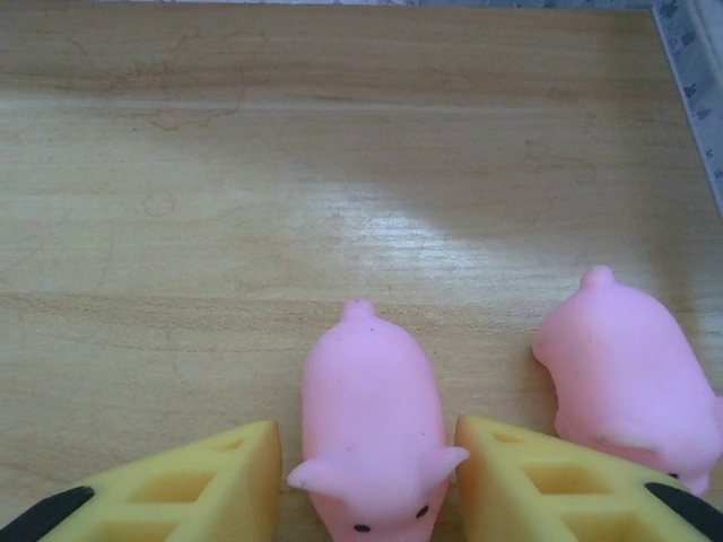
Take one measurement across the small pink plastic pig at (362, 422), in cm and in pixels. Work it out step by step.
Real size ≈ 2.6 cm
Edges: (303, 413), (446, 436)
Size in the image = √((446 − 303)² + (436 − 413)²) = 145 px
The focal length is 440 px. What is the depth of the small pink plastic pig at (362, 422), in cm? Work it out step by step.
Depth = focal length × real size / size in the image = 440 × 2.6 / 145 = 7.9 cm
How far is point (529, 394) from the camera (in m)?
0.109
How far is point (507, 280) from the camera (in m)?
0.121
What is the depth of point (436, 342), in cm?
11.4
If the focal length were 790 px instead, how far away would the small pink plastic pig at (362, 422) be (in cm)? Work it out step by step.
Depth = focal length × real size / size in the image = 790 × 2.6 / 145 = 14.2 cm
